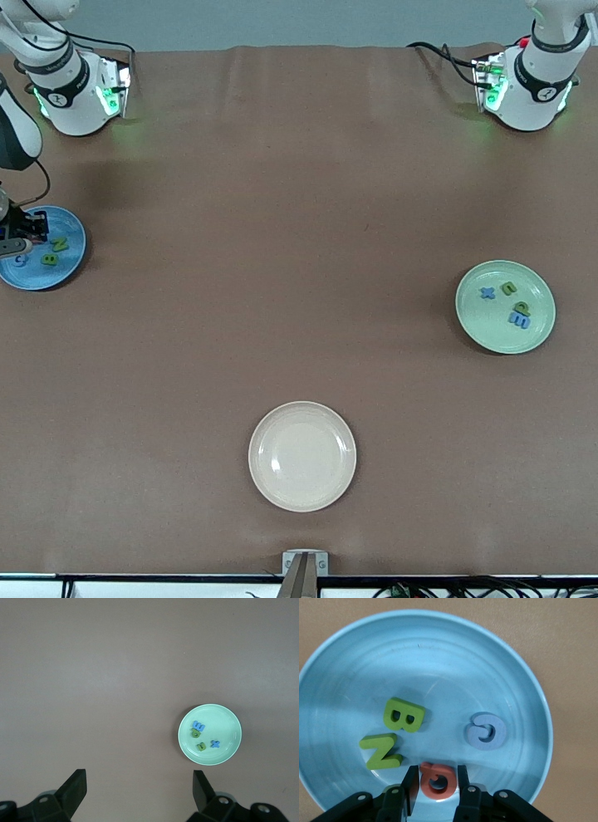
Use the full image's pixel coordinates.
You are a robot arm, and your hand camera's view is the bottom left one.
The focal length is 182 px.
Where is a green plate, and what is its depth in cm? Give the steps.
Location: (231, 720)
Edge pixels: (178, 734), (241, 734)
Apparent size = 241 - 178 = 63 px
Physical size ≈ 19.9 cm
Distance = focal length · physical size / apparent size = 182 · 19.9 / 63 = 57.5 cm
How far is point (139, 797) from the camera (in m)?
0.638
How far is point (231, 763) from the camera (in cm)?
60.7
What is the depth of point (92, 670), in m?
0.594
